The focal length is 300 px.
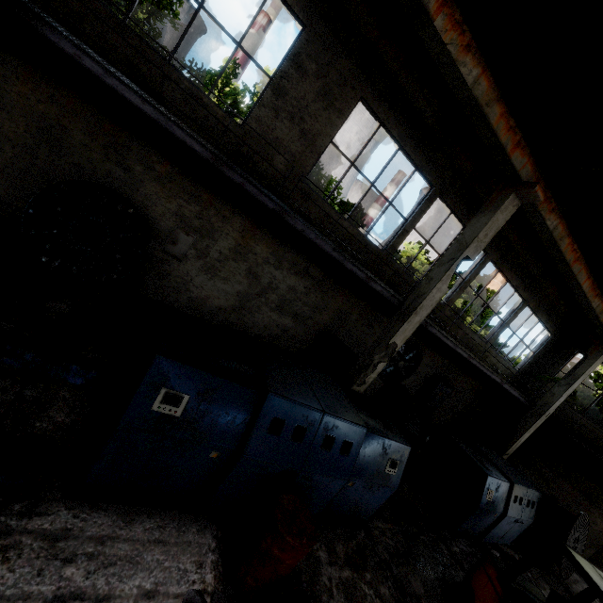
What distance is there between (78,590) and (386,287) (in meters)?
7.08

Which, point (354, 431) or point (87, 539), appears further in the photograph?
point (354, 431)

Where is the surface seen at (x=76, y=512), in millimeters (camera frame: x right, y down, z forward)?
(-2393, 2243, 3211)

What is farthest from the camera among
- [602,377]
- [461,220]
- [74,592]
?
[602,377]

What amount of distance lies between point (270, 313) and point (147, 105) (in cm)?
625

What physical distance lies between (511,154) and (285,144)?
5.18 metres

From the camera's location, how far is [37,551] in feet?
9.10

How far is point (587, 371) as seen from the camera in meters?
12.3

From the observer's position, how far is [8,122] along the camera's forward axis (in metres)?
5.93

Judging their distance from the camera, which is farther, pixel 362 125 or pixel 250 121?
pixel 362 125

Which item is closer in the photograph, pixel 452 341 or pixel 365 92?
pixel 365 92

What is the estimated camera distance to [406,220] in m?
10.0

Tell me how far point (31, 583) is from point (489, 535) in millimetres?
10497

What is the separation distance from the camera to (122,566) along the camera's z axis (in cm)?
307

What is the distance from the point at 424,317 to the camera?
25.7 feet

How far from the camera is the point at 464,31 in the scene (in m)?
5.17

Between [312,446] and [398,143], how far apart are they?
8.46 m

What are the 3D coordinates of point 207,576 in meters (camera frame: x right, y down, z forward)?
(-1.08, 3.17, 3.48)

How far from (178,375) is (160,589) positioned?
2.15m

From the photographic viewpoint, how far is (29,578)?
261 cm

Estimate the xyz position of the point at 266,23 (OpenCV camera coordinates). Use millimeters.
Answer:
(-7742, -61005, 66062)

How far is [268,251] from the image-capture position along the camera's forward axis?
880 centimetres

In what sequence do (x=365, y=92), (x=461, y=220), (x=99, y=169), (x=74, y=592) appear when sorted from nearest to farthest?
1. (x=74, y=592)
2. (x=99, y=169)
3. (x=365, y=92)
4. (x=461, y=220)
